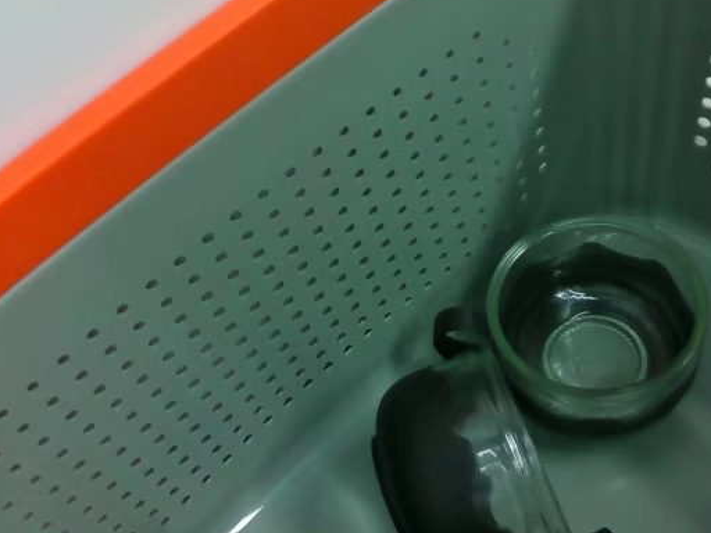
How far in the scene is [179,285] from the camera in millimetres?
237

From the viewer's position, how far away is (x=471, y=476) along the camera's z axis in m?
0.26

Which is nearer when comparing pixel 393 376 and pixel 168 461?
pixel 168 461

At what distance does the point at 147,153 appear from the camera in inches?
8.04

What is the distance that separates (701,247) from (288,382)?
0.571 feet

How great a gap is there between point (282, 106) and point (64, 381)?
9.5cm

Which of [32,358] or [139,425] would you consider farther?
[139,425]

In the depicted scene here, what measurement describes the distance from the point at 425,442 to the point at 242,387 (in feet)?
0.22

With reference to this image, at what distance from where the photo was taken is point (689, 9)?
264 mm

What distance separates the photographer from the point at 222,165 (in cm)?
22.1

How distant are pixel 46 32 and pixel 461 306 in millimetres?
212

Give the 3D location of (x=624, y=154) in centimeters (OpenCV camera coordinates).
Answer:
(10.3, -4.3, 32.4)

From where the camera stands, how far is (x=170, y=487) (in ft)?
0.97

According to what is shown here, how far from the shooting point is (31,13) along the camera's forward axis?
181mm

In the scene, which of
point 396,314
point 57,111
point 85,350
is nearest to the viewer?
point 57,111

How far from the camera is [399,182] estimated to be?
0.27 metres

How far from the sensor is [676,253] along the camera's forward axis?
0.30 meters

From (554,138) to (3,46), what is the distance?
0.641ft

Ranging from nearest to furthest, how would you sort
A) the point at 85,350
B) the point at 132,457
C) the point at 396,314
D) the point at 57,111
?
the point at 57,111 → the point at 85,350 → the point at 132,457 → the point at 396,314

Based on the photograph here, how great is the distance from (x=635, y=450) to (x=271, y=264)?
154 mm

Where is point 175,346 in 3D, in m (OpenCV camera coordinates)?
(-0.053, 0.024, 0.252)

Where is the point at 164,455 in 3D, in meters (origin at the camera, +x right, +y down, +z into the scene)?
(-0.063, 0.063, 0.282)

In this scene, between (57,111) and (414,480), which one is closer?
(57,111)
